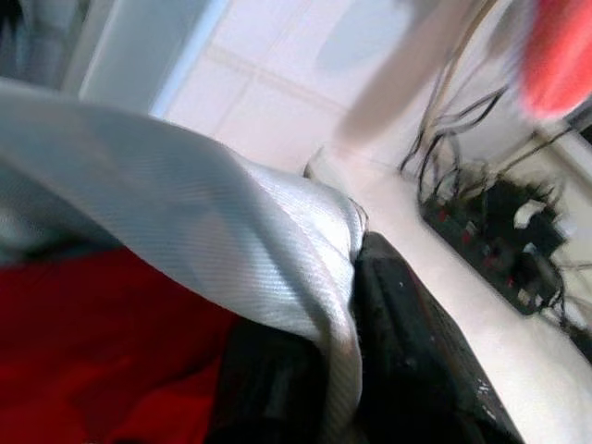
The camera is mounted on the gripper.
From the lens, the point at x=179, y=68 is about 11.9 inches away.
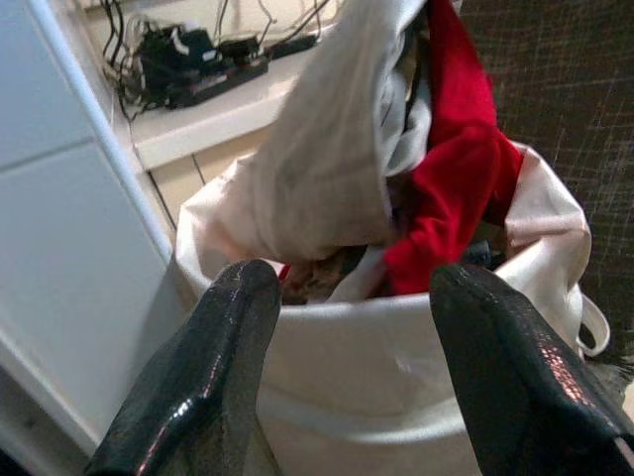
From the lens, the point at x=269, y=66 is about 34.2 inches away.
